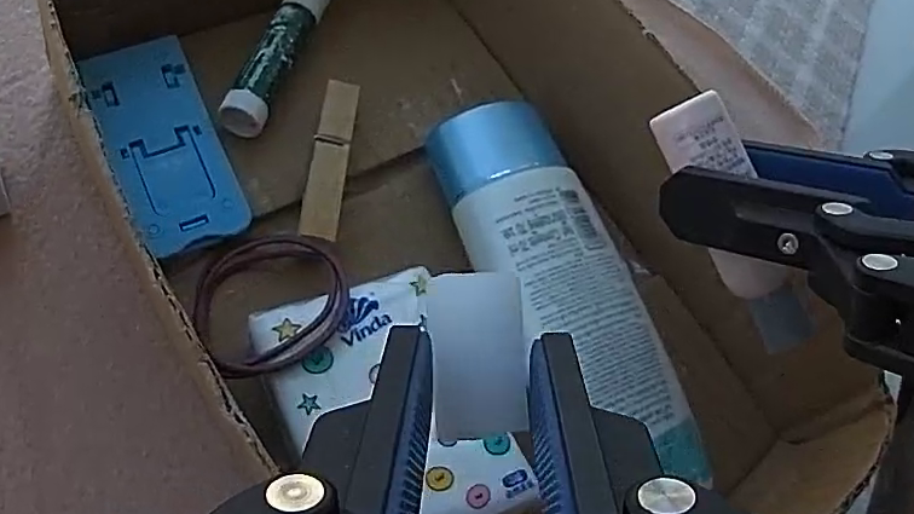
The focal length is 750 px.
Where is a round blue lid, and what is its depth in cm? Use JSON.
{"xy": [486, 144], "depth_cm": 24.3}
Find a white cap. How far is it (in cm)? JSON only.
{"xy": [244, 111], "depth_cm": 22.7}
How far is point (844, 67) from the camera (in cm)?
41.7
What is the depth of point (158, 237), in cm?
20.4
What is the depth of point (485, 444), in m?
0.181
